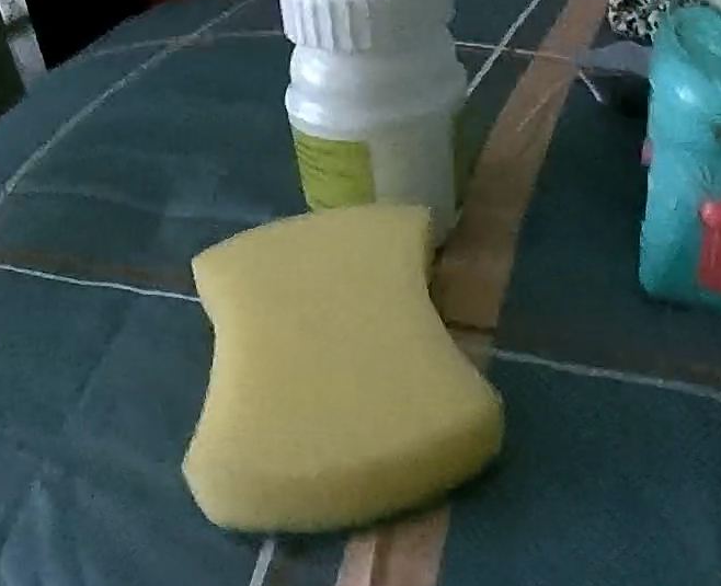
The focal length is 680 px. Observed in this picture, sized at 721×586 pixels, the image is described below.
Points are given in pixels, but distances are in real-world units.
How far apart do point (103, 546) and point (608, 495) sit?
14.0cm

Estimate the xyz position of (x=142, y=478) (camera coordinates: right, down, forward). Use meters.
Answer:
(-0.065, 0.050, 0.186)

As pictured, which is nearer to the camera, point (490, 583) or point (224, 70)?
point (490, 583)

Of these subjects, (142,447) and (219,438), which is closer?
(219,438)

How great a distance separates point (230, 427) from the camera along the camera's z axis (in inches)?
6.07

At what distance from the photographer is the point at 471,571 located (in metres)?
0.15

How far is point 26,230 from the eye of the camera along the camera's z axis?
28.5cm

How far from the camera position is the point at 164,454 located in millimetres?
191

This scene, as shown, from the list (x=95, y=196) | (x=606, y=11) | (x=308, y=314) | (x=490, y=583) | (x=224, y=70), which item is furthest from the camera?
(x=606, y=11)

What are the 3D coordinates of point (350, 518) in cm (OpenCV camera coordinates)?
(-0.3, 5.3, 15.5)

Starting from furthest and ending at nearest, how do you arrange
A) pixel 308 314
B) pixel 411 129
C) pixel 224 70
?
pixel 224 70 > pixel 411 129 > pixel 308 314

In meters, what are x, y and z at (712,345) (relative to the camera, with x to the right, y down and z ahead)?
(0.109, 0.013, 0.191)

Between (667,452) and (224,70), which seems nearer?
(667,452)

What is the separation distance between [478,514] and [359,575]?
34mm

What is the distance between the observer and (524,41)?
1.195 feet

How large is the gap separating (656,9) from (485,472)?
1.020ft

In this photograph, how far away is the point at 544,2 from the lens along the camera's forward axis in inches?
16.48

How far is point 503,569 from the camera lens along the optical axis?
14.9cm

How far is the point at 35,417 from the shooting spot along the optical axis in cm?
21.0

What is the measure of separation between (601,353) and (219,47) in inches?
12.34

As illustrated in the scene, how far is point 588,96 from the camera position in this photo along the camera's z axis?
1.017 feet

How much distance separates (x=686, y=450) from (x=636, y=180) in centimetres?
13.2

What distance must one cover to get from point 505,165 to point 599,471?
0.481ft
